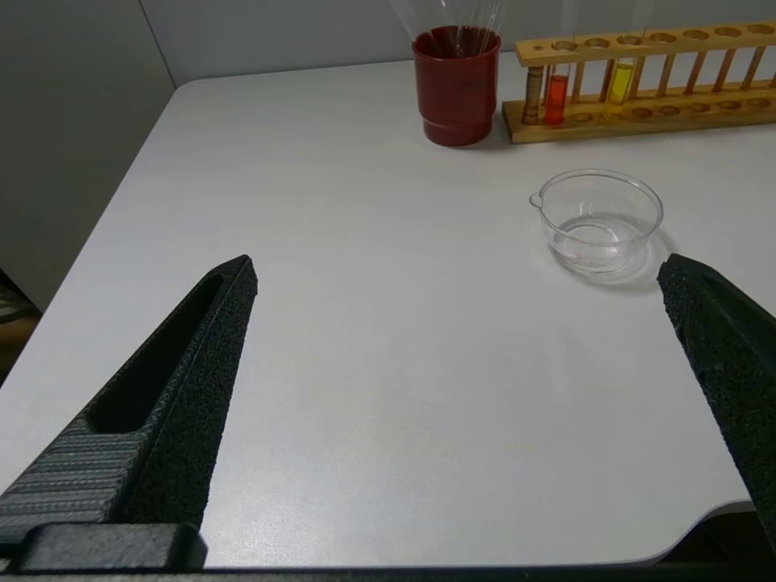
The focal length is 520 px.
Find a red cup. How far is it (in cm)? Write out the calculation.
Pixel: (455, 78)
Opposite edges: (417, 86), (495, 86)
Size in the image = 495 − 417 = 78 px
Real size ≈ 7.2 cm
Distance = focal length × real size / size in the image = 520 × 7.2 / 78 = 48.0 cm
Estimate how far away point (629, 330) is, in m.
0.347
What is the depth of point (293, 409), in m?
0.324
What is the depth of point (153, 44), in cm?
64.9
